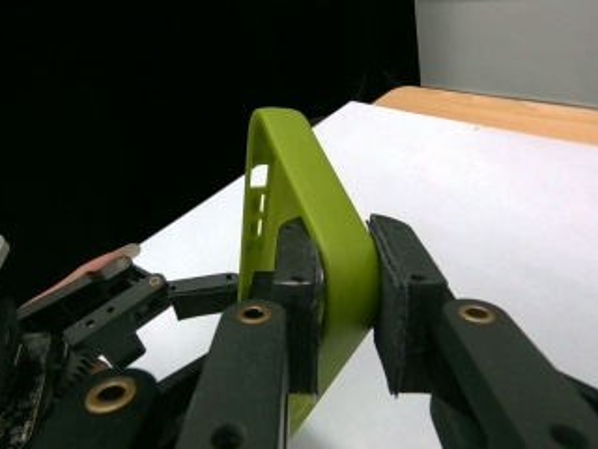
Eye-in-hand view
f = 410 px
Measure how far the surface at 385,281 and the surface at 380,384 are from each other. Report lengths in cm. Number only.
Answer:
19.1
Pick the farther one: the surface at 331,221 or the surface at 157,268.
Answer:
surface at 157,268
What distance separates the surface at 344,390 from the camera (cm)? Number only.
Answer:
25.4
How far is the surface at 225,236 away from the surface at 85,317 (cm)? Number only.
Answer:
23.4
